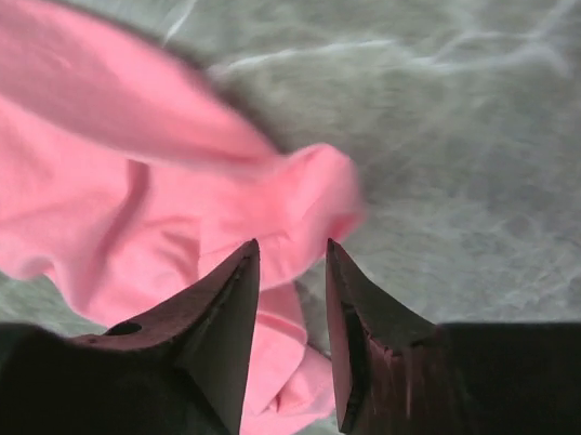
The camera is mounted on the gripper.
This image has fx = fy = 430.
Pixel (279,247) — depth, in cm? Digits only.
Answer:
20.9
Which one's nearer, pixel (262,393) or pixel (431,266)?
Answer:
pixel (431,266)
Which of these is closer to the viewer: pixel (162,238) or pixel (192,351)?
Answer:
pixel (192,351)
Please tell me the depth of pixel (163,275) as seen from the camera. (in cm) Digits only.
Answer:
24.0
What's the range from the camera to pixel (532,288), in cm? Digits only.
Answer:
21.7
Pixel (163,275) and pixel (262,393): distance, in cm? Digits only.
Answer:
9.2
